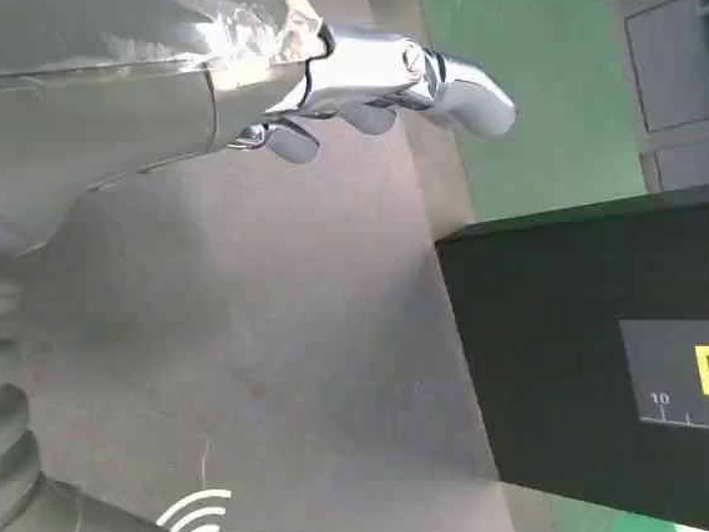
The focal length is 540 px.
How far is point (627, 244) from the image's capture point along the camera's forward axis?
0.20 m

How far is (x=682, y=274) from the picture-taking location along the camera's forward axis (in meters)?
0.19

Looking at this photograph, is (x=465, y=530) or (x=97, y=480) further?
(x=465, y=530)

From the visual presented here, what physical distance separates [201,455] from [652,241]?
18.3 cm

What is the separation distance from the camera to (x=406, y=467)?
253 mm

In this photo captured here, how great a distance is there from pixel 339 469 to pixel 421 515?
62 mm

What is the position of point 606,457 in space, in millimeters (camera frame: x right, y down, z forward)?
(116, 89, 239)

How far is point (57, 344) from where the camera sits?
0.523ft

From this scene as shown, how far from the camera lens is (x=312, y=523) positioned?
21.5 cm

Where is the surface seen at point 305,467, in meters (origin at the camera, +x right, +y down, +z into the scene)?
(-0.019, 0.081, 0.215)

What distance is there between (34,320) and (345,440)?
0.13 m

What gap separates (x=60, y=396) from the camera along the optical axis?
15.9cm

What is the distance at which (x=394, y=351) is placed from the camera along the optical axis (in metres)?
0.25

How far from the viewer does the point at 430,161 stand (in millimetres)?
284

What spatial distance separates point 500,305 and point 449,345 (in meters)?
0.04

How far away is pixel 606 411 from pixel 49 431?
21.5 cm

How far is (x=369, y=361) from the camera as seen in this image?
0.24m

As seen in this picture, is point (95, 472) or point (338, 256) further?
point (338, 256)

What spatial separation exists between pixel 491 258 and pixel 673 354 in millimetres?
88

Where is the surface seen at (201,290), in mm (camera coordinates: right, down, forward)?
(-54, 9, 191)
